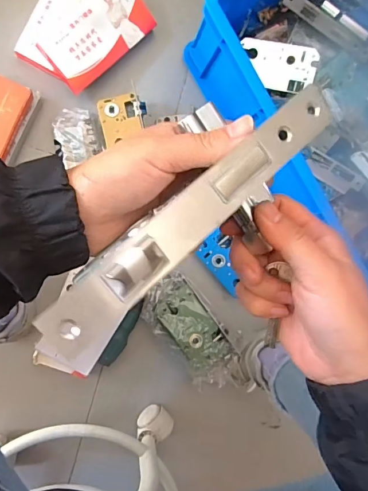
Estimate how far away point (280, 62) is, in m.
0.593
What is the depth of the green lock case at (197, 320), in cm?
63.4
